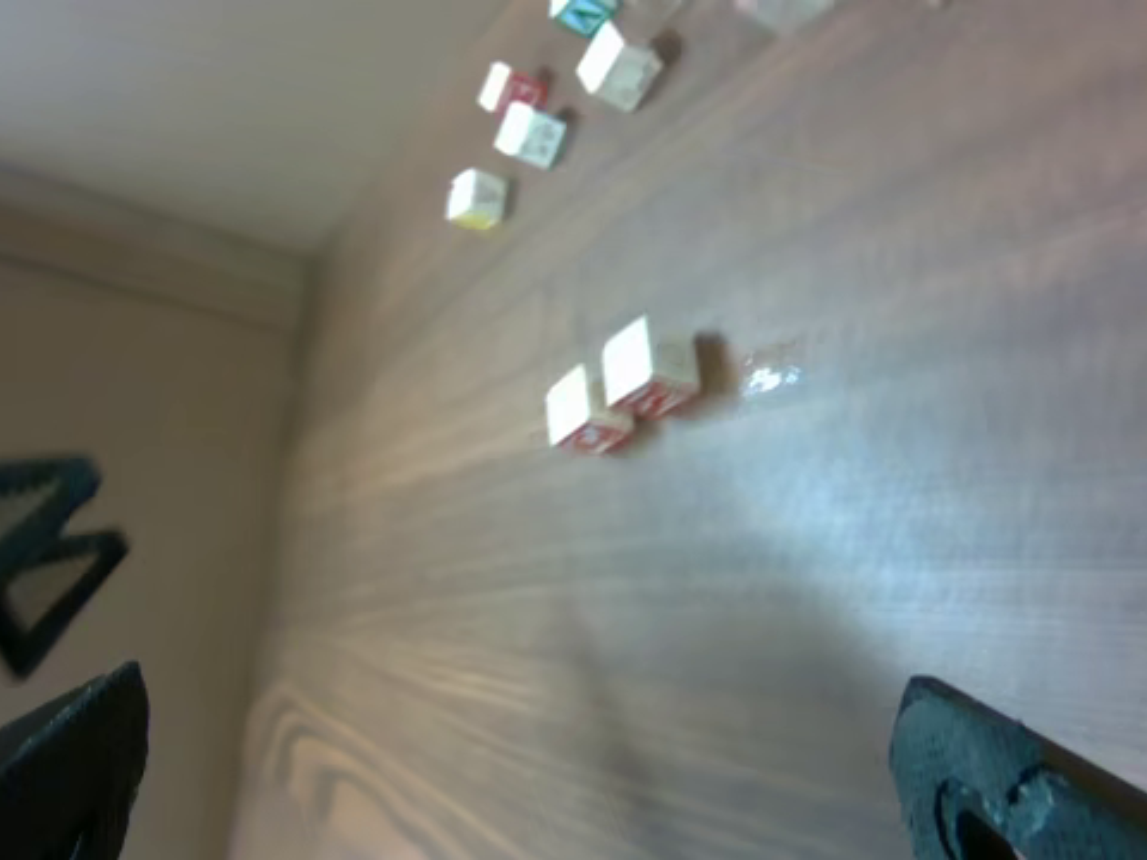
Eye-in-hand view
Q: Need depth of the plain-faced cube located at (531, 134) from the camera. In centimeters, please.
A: 49.0
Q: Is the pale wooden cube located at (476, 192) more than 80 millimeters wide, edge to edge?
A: No
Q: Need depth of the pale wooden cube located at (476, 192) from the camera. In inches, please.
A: 21.4
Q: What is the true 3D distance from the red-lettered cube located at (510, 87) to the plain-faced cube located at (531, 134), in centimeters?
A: 6.0
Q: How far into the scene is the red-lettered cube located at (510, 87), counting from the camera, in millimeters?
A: 525
